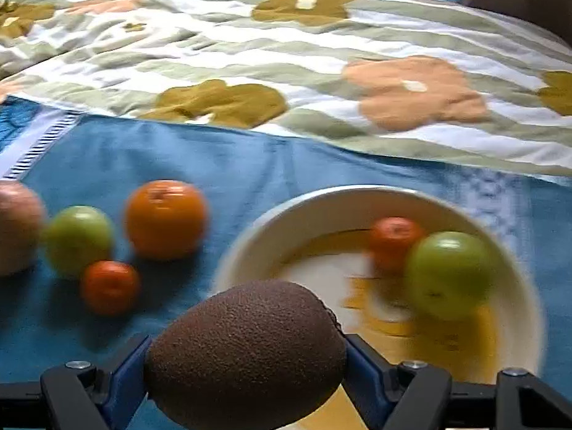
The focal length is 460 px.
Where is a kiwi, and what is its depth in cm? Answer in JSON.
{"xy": [246, 357], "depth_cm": 11.7}
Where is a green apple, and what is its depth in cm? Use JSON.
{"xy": [450, 274], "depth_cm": 24.8}
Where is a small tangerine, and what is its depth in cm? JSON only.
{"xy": [395, 237], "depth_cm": 28.9}
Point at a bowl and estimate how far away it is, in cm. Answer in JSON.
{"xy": [511, 307], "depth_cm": 25.8}
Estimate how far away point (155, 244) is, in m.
0.315
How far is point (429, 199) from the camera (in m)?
0.308
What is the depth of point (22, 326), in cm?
30.6
